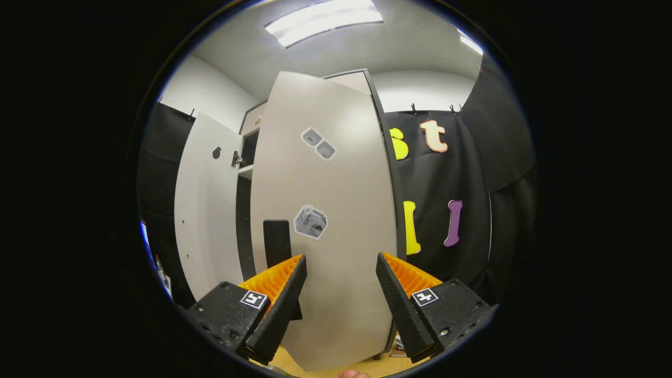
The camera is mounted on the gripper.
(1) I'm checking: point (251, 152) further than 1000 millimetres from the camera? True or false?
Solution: False.
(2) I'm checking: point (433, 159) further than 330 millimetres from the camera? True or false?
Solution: True.
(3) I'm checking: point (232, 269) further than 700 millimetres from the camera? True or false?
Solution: False.
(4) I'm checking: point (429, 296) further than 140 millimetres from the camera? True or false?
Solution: False.
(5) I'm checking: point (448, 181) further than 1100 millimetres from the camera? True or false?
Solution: False.
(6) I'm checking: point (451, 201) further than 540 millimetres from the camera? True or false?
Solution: True.
